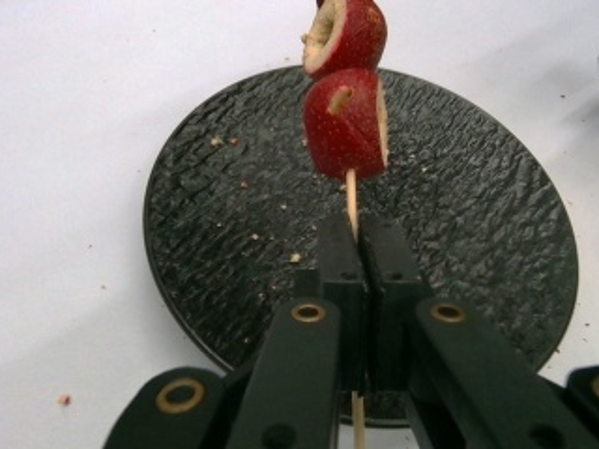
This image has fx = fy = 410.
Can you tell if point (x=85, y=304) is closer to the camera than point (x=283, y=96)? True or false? true
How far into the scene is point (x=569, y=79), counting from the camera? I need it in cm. 31.2
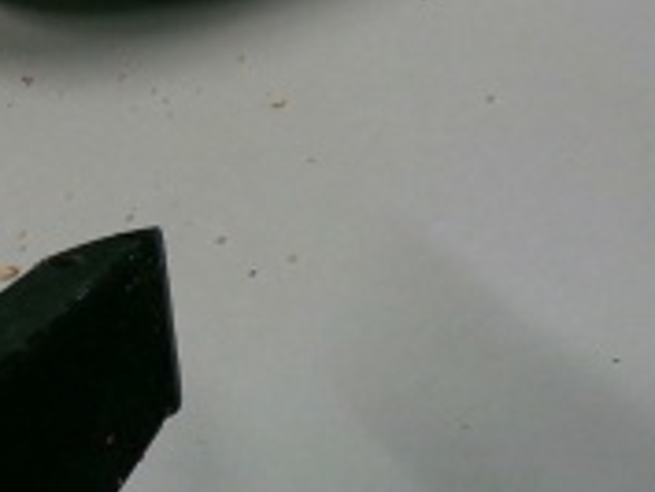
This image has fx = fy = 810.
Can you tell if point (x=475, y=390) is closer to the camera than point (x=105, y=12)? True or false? true
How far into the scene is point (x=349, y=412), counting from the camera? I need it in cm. 12.7
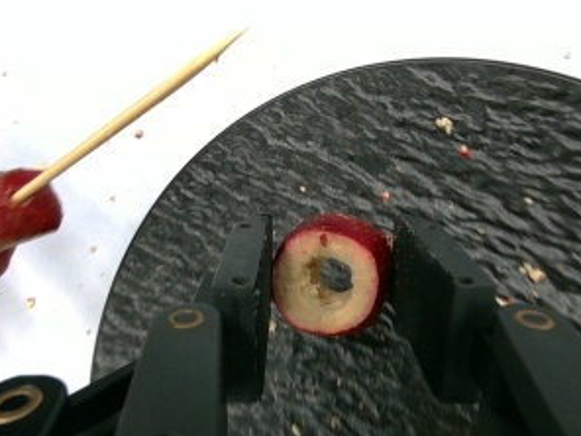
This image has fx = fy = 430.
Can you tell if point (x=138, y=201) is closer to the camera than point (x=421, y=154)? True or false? false
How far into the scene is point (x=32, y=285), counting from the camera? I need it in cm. 19.9
